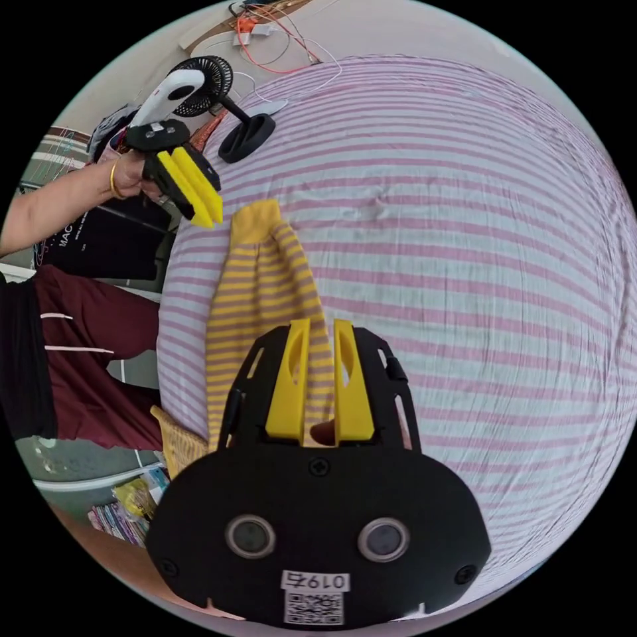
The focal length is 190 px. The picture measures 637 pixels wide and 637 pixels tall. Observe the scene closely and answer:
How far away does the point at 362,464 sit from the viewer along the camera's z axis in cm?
4.5

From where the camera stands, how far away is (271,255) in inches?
8.20

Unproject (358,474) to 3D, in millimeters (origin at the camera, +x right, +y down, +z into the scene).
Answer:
(11, 42, 43)

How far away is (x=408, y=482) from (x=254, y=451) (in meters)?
0.05

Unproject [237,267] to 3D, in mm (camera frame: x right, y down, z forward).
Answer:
(-105, -74, 219)

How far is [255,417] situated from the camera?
0.206ft

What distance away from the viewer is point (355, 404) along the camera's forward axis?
2.69 inches

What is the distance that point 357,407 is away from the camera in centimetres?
6.7

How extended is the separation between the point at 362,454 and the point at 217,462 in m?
0.04

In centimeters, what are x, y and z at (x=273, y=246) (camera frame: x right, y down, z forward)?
(-5.5, -9.4, 20.8)

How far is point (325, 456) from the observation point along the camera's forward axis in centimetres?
4.7

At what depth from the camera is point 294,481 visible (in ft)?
0.13

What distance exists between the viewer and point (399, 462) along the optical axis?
45 millimetres

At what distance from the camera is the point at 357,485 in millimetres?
40
